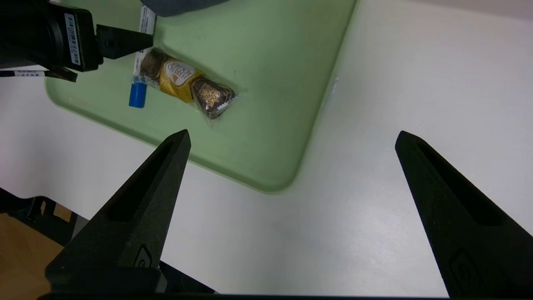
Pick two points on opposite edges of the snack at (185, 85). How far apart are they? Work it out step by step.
Actual span ≈ 3.8 cm
Endpoints: (178, 98), (195, 68)
Apparent span = sqrt((195 - 178)^2 + (98 - 68)^2) = 34 px
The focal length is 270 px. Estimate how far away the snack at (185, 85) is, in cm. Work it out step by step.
Distance = focal length * actual span / apparent span = 270 * 3.8 / 34 = 30.2 cm
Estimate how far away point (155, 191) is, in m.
0.083
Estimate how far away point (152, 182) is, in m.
0.088
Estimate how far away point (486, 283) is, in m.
0.062
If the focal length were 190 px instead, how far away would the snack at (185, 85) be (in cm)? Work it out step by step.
Distance = focal length * actual span / apparent span = 190 * 3.8 / 34 = 21.2 cm
